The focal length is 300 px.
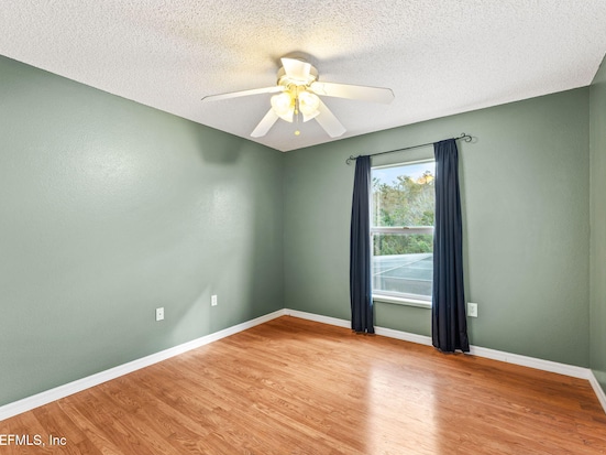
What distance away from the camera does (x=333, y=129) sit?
99.1 inches

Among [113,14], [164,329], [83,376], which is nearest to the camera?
[113,14]

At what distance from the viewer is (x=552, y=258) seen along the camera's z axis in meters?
2.70

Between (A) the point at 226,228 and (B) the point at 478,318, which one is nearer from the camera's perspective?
(B) the point at 478,318

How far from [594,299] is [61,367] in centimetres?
413

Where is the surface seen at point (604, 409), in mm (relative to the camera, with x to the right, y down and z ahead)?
(2051, 1236, 2115)

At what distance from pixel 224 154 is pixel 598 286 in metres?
3.64

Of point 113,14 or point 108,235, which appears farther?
point 108,235

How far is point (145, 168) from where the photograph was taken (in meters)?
2.85

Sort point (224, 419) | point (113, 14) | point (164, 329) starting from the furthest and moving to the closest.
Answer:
point (164, 329)
point (224, 419)
point (113, 14)

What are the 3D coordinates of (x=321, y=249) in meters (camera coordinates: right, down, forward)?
(0.25, 0.30, 4.14)

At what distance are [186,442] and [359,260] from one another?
8.31ft

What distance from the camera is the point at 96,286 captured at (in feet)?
8.19

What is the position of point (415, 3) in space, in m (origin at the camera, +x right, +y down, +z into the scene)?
(0.59, -1.17, 1.60)

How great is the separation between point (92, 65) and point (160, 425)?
2.53 meters

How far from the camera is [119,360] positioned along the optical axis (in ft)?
8.62

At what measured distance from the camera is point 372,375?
2647 mm

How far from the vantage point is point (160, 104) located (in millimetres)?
2821

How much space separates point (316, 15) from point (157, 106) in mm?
1888

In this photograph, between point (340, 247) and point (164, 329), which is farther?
point (340, 247)

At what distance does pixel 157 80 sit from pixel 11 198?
1338mm

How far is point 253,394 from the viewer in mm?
2310

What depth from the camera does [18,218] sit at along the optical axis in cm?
209
